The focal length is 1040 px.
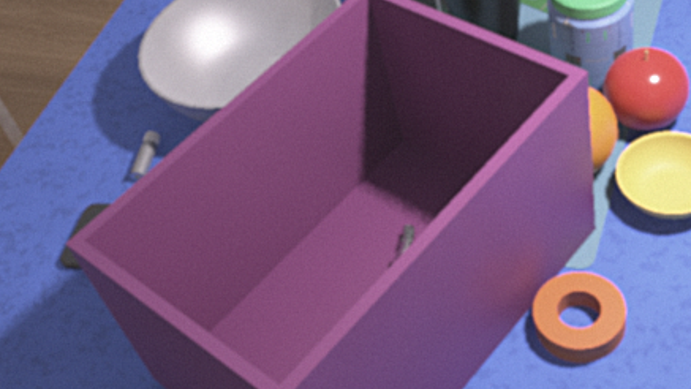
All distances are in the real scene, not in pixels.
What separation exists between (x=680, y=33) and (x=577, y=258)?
269 millimetres

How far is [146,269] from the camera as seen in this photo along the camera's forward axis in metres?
0.73

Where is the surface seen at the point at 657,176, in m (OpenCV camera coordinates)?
(0.250, -0.015, 0.828)

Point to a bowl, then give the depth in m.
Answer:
(230, 35), 1.030 m

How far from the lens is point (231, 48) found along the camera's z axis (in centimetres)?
102.9

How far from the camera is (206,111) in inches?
35.35

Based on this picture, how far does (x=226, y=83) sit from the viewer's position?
3.302ft

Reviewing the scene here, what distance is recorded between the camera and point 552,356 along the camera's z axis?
749 mm

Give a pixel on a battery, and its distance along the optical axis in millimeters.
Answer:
(144, 155), 951 millimeters

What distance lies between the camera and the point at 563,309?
0.77 meters

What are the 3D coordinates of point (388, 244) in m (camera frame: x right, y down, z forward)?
(0.034, 0.040, 0.840)

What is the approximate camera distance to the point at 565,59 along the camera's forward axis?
0.89m

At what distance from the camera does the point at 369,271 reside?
826mm
